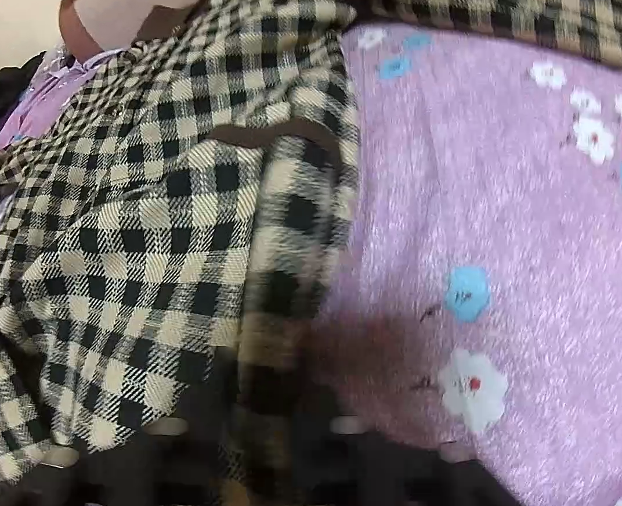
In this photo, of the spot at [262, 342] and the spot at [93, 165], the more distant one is the spot at [93, 165].
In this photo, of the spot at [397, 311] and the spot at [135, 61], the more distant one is the spot at [135, 61].
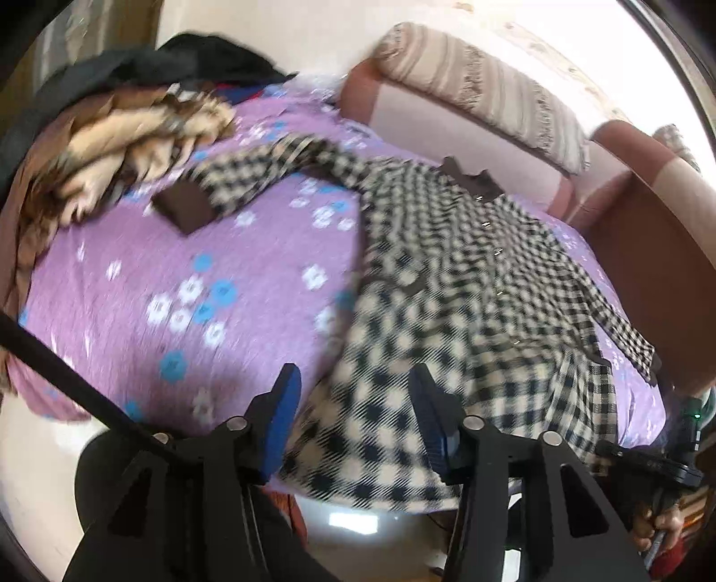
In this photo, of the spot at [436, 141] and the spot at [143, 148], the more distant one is the spot at [436, 141].
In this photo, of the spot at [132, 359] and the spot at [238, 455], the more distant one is the spot at [132, 359].
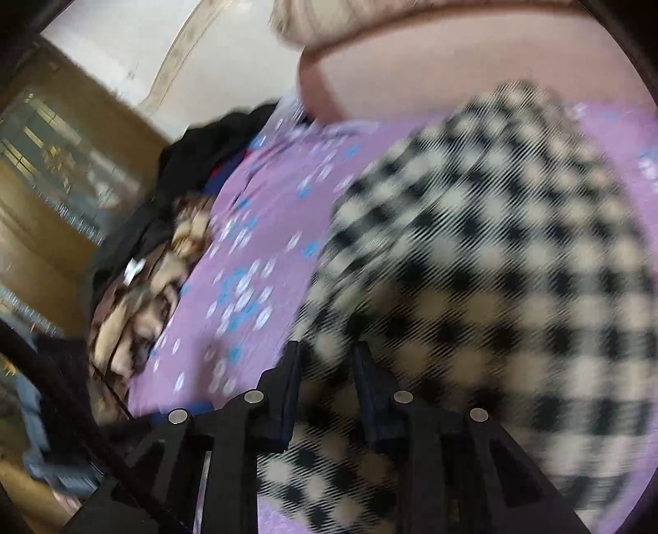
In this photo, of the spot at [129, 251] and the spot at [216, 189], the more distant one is the spot at [216, 189].
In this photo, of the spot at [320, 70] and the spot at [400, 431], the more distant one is the spot at [320, 70].
